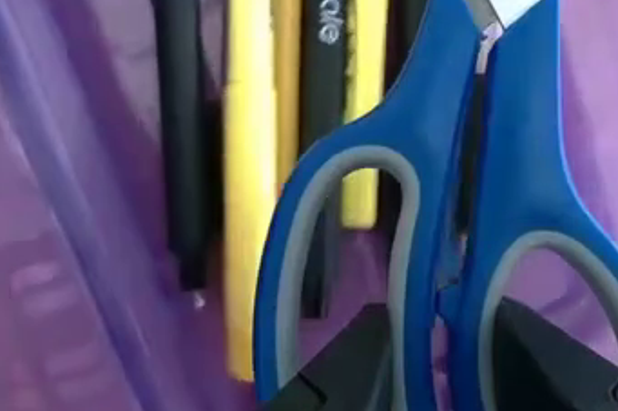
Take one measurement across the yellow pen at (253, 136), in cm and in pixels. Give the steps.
Real size ≈ 1.1 cm
Endpoints: (225, 136), (276, 136)
Apparent size = 276 − 225 = 51 px
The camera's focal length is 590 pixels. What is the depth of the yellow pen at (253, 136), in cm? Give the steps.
Distance from the camera = focal length × real size ÷ apparent size = 590 × 1.1 ÷ 51 = 12.7 cm
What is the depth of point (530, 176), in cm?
10.1
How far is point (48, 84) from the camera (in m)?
0.128
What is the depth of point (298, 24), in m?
0.142
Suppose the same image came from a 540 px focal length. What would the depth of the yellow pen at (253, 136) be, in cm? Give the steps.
Distance from the camera = focal length × real size ÷ apparent size = 540 × 1.1 ÷ 51 = 11.6 cm
